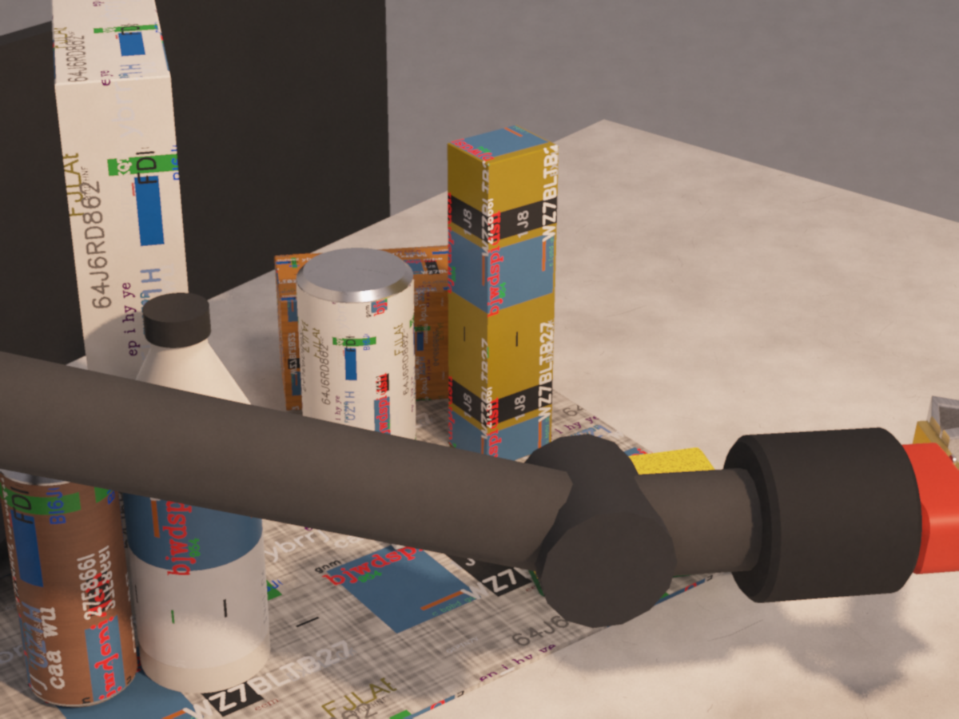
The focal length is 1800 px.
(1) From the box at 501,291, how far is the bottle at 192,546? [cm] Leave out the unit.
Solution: 25.6
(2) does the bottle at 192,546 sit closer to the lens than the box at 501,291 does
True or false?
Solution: true
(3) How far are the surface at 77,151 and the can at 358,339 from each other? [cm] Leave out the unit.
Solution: 23.7
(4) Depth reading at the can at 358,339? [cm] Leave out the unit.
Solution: 100.1
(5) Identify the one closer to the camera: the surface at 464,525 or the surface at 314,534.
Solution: surface at 464,525
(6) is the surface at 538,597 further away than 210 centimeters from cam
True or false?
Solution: false
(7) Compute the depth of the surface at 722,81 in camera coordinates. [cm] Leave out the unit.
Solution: 346.8
